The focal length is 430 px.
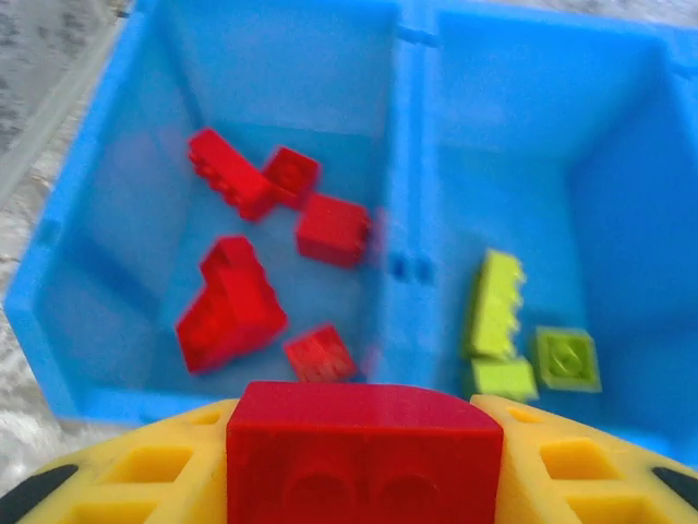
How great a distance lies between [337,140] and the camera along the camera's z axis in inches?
12.94

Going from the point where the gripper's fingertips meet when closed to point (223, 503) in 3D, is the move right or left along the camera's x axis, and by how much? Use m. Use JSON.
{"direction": "left", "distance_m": 0.018}

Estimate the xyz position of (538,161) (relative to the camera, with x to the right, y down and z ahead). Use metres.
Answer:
(0.145, -0.080, 0.336)

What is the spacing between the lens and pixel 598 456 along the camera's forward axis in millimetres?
65

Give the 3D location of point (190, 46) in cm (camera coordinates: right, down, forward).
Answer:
(-10.2, -13.4, 26.2)

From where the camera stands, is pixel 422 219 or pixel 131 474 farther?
pixel 422 219

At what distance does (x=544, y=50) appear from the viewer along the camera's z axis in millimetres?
254

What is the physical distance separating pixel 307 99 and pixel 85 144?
0.158 metres

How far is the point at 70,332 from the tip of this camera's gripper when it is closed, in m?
0.150

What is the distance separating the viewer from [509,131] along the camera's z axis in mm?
317

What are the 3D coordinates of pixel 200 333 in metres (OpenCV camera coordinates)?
(-0.085, 0.039, 0.236)

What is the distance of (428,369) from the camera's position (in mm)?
166

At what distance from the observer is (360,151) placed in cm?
32.7

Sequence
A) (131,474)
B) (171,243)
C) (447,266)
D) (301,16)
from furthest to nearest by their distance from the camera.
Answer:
1. (447,266)
2. (171,243)
3. (301,16)
4. (131,474)

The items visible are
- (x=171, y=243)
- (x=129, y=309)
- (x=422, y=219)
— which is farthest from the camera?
(x=171, y=243)

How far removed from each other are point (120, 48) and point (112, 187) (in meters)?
0.070

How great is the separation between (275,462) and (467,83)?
275 mm

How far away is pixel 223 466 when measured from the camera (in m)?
0.064

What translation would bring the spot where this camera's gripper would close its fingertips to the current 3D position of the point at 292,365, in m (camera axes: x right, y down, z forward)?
(-0.036, 0.022, 0.147)

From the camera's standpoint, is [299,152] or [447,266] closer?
[447,266]

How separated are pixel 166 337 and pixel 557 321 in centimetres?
25.2

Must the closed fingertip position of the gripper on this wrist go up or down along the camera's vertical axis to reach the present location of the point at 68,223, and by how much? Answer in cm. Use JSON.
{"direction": "up", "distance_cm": 5.1}

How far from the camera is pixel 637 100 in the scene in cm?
25.8

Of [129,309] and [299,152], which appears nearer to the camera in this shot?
[129,309]

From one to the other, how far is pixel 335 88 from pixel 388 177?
132mm

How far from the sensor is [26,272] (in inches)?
6.34

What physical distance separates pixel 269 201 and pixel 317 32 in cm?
10.9
